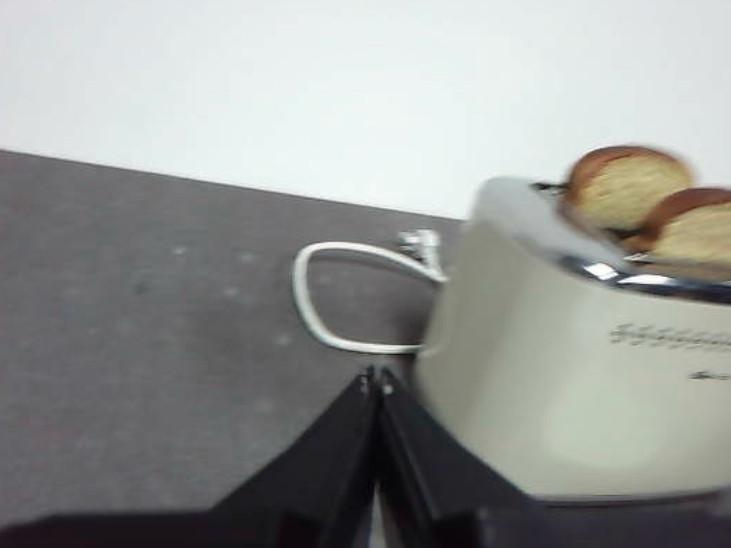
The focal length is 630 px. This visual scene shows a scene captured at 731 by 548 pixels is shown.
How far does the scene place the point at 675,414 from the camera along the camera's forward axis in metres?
0.40

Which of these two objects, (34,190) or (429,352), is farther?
(34,190)

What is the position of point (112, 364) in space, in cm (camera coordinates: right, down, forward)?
(-17.8, 6.3, 45.2)

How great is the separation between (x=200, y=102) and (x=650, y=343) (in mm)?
586

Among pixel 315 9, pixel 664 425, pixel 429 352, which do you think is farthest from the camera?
pixel 315 9

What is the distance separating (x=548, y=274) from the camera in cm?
34.9

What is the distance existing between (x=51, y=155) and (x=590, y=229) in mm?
631

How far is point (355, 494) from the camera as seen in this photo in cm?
9.9

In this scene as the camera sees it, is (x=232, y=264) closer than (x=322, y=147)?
Yes

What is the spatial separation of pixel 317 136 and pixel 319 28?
13.1 centimetres

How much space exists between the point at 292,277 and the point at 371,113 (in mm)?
298

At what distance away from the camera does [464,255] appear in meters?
0.43

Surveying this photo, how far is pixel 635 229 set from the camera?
1.301 ft

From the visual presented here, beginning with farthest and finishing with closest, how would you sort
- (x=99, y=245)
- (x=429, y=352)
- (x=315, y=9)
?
1. (x=315, y=9)
2. (x=99, y=245)
3. (x=429, y=352)

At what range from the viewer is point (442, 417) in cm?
43.4

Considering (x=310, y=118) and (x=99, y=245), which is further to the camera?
(x=310, y=118)

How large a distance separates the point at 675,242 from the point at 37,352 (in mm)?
419

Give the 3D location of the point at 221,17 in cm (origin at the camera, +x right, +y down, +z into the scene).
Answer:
(-16.1, -28.7, 70.9)

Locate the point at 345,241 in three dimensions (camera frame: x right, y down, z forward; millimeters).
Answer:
(-23, -39, 746)

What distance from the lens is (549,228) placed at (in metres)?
0.37

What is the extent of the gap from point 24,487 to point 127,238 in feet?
1.03

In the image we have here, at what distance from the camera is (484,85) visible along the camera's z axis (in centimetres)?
81.7

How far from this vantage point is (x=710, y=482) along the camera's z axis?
1.475 ft
